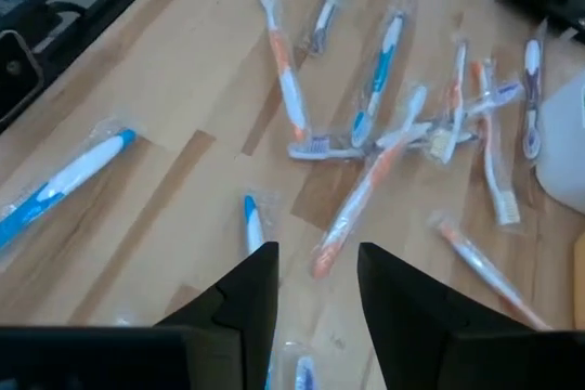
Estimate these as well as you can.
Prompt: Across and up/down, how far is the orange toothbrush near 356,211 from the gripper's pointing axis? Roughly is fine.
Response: Right by 4 centimetres, down by 4 centimetres.

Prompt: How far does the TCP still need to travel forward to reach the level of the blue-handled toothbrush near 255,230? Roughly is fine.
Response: 11 centimetres.

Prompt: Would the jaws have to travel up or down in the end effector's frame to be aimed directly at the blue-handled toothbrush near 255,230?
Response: Down.

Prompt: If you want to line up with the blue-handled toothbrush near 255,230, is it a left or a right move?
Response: Left.

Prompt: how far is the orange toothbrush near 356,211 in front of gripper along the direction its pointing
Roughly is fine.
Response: 14 centimetres.

